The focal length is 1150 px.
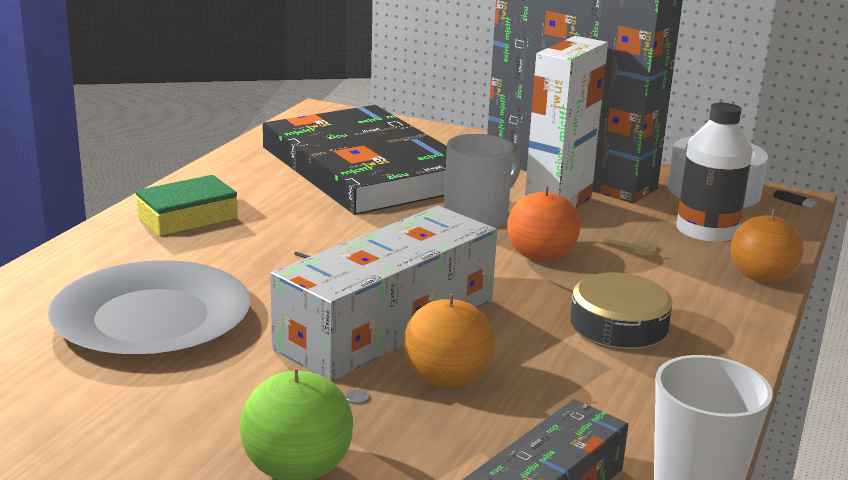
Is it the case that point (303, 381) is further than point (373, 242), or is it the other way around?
point (373, 242)

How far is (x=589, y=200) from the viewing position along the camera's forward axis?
126.6cm

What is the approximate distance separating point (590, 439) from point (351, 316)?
0.727 ft

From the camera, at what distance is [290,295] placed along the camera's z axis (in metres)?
0.912

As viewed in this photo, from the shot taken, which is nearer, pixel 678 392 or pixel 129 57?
pixel 678 392

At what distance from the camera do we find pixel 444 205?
120.4 centimetres

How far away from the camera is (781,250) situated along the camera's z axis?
41.82 inches

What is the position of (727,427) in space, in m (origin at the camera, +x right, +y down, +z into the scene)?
(0.186, 0.115, 0.704)

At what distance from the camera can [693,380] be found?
0.768 m

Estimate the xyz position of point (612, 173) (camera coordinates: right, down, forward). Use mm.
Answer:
(207, -73, 1266)

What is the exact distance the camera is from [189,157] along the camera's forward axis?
3116 mm

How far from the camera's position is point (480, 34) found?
1.648 m

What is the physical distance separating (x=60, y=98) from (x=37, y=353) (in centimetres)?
126.4

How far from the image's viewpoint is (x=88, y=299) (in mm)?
998

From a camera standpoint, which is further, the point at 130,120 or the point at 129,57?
the point at 129,57

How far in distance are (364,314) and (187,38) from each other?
291.6cm

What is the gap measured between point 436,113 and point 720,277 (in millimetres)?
711
